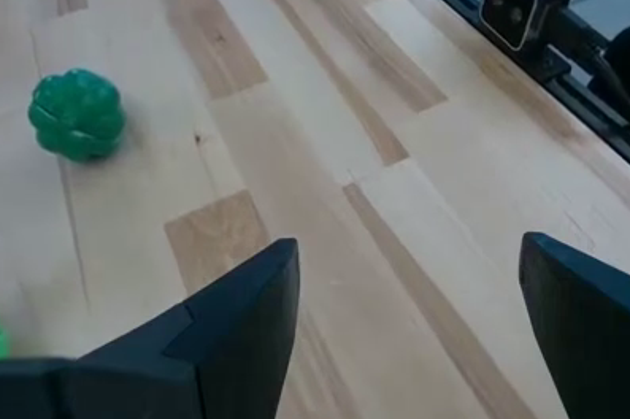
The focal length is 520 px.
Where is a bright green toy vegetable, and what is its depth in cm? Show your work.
Location: (75, 113)
Edges: (66, 73), (86, 158)
Size in the image = sqrt((86 - 66)^2 + (158 - 73)^2) = 87 px
Actual size ≈ 4.7 cm
Depth = focal length * actual size / size in the image = 520 * 4.7 / 87 = 28.1 cm
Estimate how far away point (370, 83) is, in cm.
33.0
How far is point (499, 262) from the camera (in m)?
0.248
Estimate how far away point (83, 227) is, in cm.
27.1
